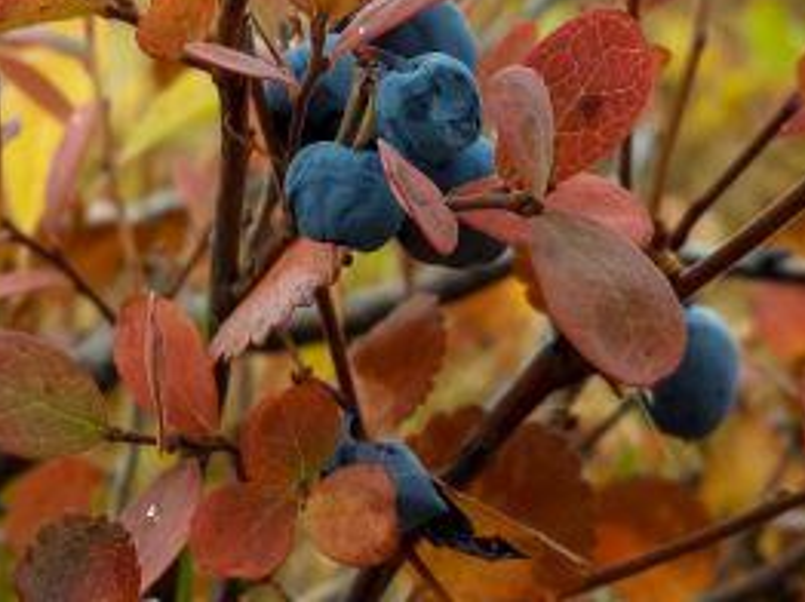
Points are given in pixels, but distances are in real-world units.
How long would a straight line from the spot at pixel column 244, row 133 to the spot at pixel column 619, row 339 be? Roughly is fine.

1 in.

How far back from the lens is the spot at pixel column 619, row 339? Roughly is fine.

6 in.

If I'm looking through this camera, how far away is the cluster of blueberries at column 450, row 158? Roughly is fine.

6 in.

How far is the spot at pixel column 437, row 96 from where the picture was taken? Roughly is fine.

6 in.

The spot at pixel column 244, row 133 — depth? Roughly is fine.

6 in.

